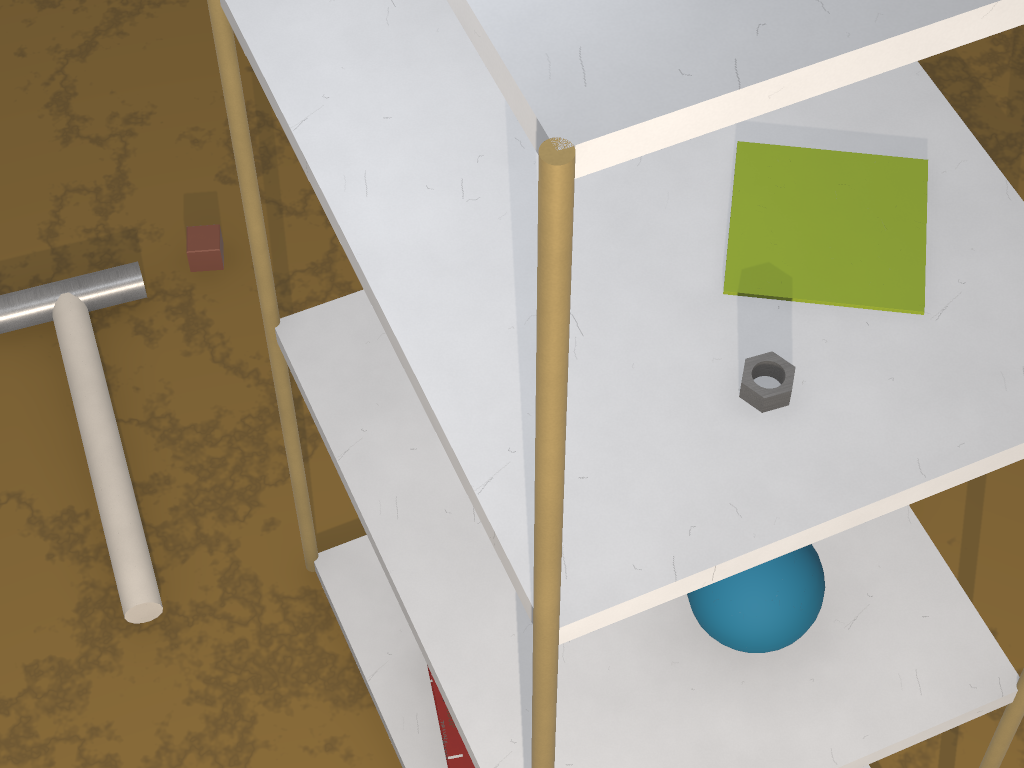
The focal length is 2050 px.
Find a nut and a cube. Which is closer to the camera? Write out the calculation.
Nut: pixel (770, 369), depth ≈ 78.4 cm
Cube: pixel (205, 248), depth ≈ 146.8 cm
Compare the depths: 78.4 < 146.8
Closer to the camera: nut
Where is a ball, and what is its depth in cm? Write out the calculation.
Pixel: (763, 603)
Edge pixels: (707, 632), (824, 585)
Apparent span = √((824 - 707)² + (632 - 585)²) = 126 px
True span ≈ 6.0 cm
Depth = focal length · true span / apparent span = 2050 · 6.0 / 126 = 97.6 cm
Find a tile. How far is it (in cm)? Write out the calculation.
Pixel: (828, 228)
Edge pixels: (730, 218), (925, 237)
Apparent span = √((925 - 730)² + (237 - 218)²) = 196 px
True span ≈ 7.9 cm
Depth = focal length · true span / apparent span = 2050 · 7.9 / 196 = 82.6 cm
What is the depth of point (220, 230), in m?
1.483
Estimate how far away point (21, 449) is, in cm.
140.0
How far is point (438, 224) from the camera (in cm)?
83.1
